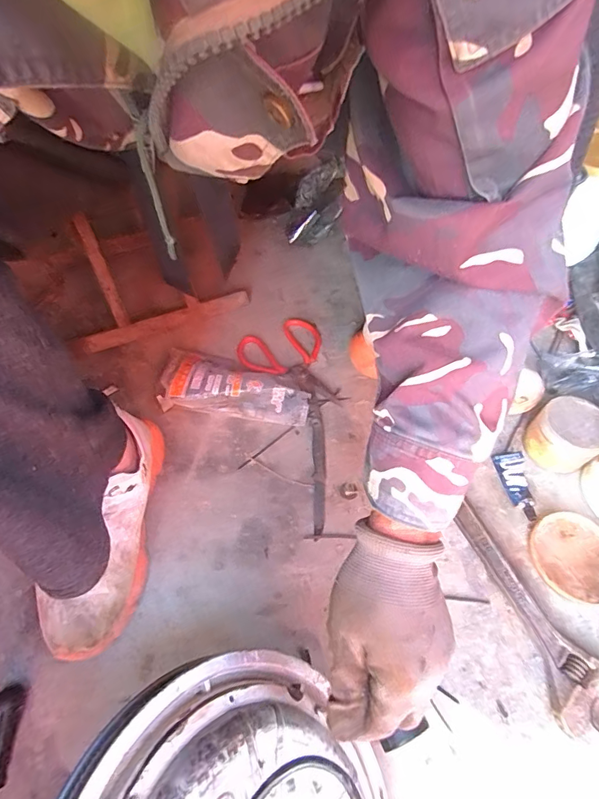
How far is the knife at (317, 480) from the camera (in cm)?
56.9
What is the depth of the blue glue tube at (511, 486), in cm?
54.6
